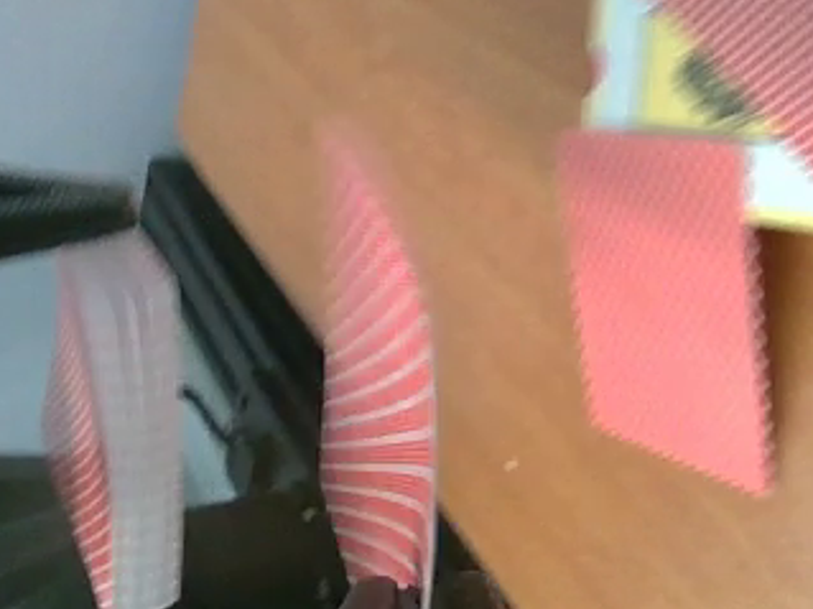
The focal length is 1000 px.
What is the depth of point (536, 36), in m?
0.308
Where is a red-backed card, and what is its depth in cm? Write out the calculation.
Location: (663, 266)
Endpoints: (647, 136), (683, 462)
Apparent span = sqrt((683 - 647)^2 + (462 - 136)^2) = 328 px
True span ≈ 8.6 cm
Distance = focal length * true span / apparent span = 1000 * 8.6 / 328 = 26.2 cm
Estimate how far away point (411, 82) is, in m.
0.368
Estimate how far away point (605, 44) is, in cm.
25.3
